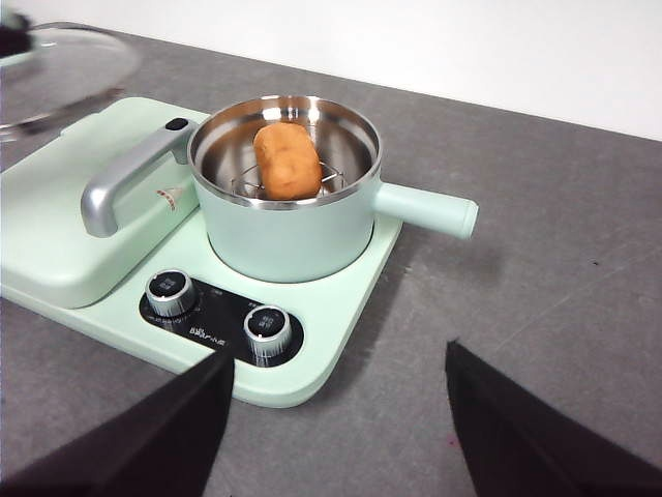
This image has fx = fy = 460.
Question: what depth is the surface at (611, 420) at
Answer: About 0.366 meters.

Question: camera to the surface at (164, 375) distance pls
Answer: Estimated at 0.385 meters.

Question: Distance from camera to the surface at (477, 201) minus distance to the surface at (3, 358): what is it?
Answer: The surface at (477, 201) is farther by 0.162 meters.

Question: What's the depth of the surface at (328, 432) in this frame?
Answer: 0.354 meters from the camera.

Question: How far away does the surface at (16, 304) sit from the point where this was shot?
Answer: 0.431 meters from the camera.

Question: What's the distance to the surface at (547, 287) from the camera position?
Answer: Around 0.461 meters.

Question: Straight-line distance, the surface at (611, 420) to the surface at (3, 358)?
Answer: ~0.497 meters

